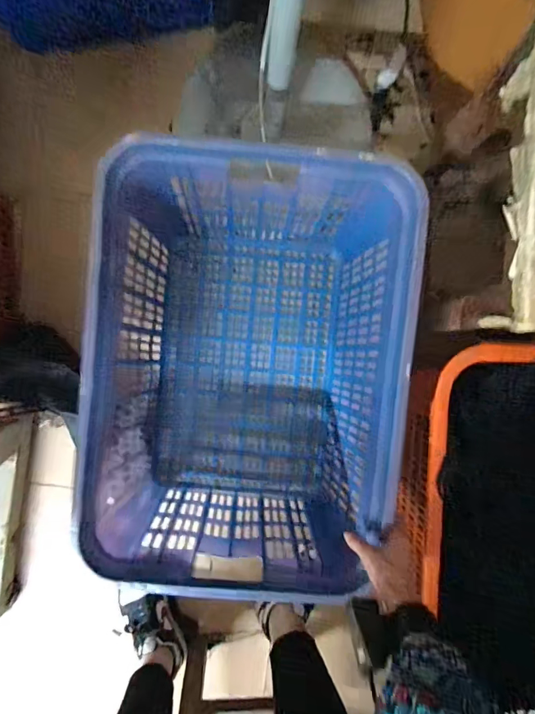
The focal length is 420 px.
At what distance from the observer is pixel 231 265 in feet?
2.760

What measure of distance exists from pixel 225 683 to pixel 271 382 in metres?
0.618

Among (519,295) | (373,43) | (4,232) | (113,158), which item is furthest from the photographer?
(373,43)

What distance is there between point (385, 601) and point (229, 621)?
51.7 centimetres

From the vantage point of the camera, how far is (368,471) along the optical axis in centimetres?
60.8

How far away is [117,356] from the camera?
2.040 feet

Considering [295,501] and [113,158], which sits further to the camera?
[295,501]

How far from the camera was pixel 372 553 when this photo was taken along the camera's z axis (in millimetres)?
533

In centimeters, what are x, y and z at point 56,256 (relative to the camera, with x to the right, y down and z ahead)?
(-41.2, -18.8, 80.9)

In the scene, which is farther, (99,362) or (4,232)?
(4,232)

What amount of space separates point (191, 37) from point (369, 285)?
21.15 inches

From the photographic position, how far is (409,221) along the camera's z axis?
0.571 metres

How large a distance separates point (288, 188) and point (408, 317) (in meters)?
0.260

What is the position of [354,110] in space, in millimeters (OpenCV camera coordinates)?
(154, -439, 794)

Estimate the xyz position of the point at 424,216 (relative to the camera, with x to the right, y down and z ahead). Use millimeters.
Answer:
(200, -177, 560)

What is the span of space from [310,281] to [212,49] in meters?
0.446

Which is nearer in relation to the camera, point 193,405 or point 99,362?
point 99,362

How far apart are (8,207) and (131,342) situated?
35.0 cm

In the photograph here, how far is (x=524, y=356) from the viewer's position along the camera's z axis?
0.591 m

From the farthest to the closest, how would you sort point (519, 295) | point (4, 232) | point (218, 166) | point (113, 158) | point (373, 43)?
point (373, 43) > point (4, 232) > point (218, 166) > point (113, 158) > point (519, 295)

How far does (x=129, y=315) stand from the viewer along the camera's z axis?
66.0 centimetres

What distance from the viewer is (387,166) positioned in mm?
560

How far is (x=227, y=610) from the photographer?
859 mm
